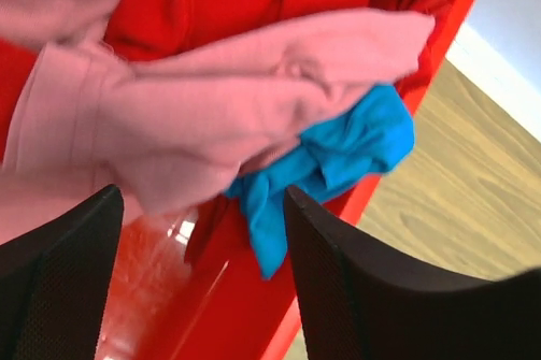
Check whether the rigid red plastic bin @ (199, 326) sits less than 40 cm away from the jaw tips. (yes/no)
yes
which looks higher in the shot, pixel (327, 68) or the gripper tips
pixel (327, 68)
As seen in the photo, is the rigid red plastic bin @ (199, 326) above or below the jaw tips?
below
